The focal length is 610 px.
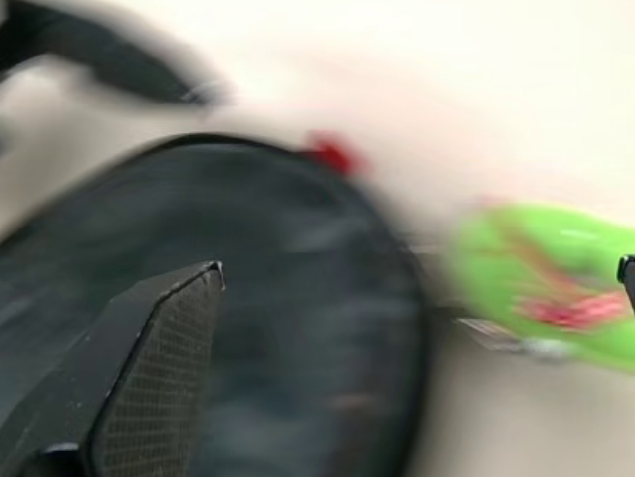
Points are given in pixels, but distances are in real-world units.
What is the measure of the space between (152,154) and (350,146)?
0.08 meters

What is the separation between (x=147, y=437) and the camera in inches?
2.83

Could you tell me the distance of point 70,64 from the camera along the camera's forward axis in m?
0.20

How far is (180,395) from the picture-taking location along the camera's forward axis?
83 millimetres

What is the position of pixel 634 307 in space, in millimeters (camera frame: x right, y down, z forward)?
(54, 12, 102)

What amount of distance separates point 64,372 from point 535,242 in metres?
0.15

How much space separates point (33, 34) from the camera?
0.20 m

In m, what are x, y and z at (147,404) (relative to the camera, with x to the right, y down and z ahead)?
(-0.020, 0.019, 0.072)

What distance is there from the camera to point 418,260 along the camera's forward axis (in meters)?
0.20

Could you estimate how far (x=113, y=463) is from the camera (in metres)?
0.06

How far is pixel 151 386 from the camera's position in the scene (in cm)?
7.3

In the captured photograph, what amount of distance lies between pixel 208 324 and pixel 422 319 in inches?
4.23

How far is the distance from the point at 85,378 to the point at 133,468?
11 millimetres

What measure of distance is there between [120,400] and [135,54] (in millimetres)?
146

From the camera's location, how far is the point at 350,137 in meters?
0.23

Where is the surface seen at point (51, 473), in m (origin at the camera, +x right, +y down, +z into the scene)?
(-0.026, 0.023, 0.060)

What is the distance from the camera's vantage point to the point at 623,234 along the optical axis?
0.594 ft
